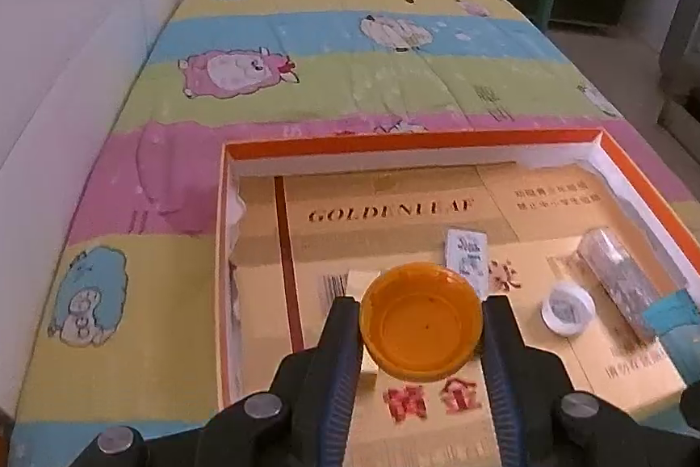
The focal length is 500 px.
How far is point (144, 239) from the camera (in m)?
0.278
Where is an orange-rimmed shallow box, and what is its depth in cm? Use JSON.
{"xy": [672, 233], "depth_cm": 32.3}
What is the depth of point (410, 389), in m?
0.232
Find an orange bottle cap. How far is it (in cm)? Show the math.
Pixel: (421, 319)
Endpoints: (421, 262), (421, 383)
Size in pixels = 383 - 262 = 121 px
True size ≈ 3.1 cm
Depth = focal length · true size / size in pixels = 500 · 3.1 / 121 = 12.8 cm
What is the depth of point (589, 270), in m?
0.309
